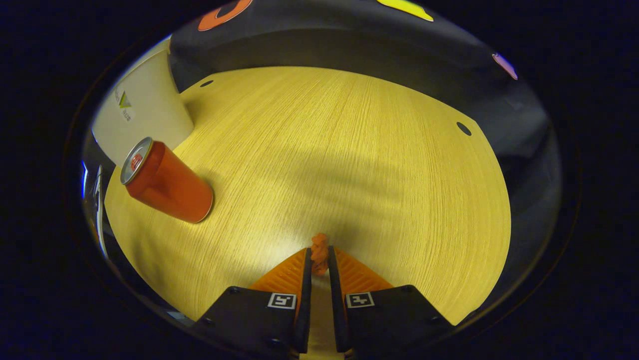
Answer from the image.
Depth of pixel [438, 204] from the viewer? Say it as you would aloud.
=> seven inches
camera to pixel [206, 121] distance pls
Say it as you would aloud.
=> nine inches
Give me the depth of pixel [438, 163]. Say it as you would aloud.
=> eight inches
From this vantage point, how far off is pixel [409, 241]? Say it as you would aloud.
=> six inches
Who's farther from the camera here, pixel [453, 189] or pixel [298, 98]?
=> pixel [298, 98]
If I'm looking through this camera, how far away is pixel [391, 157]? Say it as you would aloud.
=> eight inches
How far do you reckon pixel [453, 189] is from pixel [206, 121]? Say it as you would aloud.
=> eighteen inches
